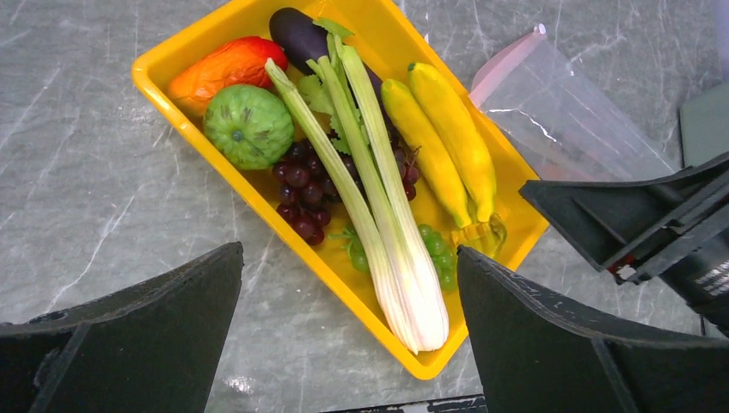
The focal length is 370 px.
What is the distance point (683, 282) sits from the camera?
0.808 ft

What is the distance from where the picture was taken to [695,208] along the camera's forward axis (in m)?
0.22

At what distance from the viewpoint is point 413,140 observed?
380 mm

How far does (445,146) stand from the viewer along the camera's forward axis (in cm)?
38.0

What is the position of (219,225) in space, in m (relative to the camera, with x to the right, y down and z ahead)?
(-0.137, 0.016, 0.354)

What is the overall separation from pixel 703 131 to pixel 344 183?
0.60 m

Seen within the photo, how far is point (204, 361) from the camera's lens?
115 millimetres

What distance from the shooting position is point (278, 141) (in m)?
0.31

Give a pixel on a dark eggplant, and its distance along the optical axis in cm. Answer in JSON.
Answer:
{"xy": [302, 35], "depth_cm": 35.4}

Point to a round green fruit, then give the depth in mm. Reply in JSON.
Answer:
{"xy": [248, 125], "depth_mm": 293}

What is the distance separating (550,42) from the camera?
1.751ft

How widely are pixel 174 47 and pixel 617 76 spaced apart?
618 millimetres

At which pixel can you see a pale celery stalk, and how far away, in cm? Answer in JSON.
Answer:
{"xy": [379, 216], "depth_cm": 32.1}

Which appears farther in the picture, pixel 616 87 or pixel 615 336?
pixel 616 87

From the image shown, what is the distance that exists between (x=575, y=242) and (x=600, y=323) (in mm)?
209

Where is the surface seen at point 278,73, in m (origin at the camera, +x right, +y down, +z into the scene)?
(-0.070, -0.112, 0.306)

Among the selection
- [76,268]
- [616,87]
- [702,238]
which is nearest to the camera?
[702,238]

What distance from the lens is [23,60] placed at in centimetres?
32.0

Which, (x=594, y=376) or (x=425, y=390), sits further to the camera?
(x=425, y=390)

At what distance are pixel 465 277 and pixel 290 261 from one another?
0.858ft
